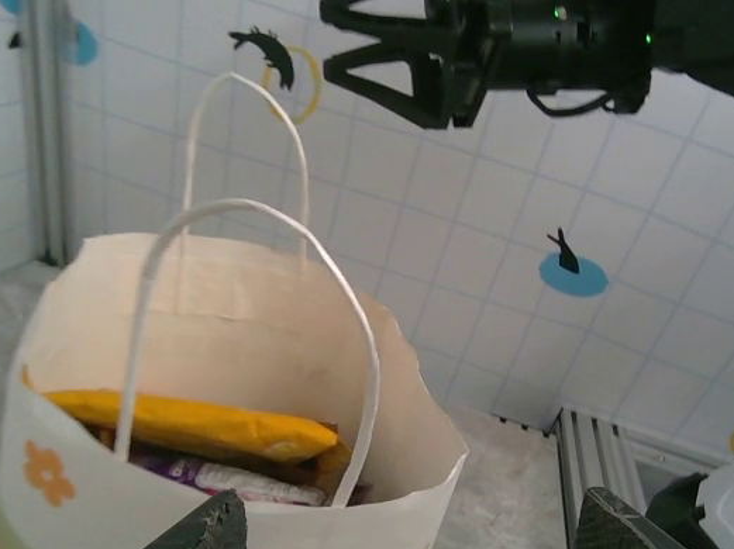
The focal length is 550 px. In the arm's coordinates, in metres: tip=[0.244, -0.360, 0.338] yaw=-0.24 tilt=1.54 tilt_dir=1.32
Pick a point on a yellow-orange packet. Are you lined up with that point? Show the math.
Yellow-orange packet: pixel (196, 427)
Going straight down, the gripper lands: below the image
Error right in the image ≈ -0.069 m
Error up in the image ≈ 0.121 m
Image right, in the arm's axes = (cos(yaw), sin(yaw)) = (cos(-0.24), sin(-0.24)) = (0.971, -0.238)
Image up, in the arm's axes = (-sin(yaw), cos(yaw)) = (0.238, 0.971)
Move = error right × image right + error up × image up = -0.069 × (0.971, -0.238) + 0.121 × (0.238, 0.971) = (-0.038, 0.134) m
Target = tip + move = (0.244, -0.360) + (-0.038, 0.134) = (0.206, -0.226) m
Length of the move = √((-0.038)² + 0.134²) = 0.139 m
Lined up (within 0.02 m)? 0.139 ≥ 0.02, so no
